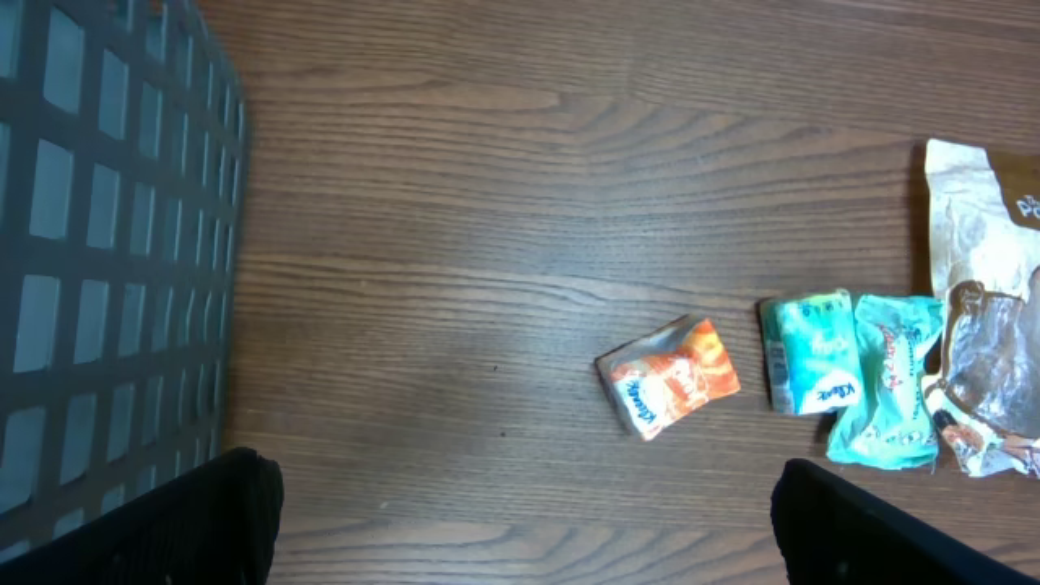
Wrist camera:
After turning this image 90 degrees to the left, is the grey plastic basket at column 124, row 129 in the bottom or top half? bottom
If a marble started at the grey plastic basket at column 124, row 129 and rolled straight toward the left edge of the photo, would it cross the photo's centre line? no
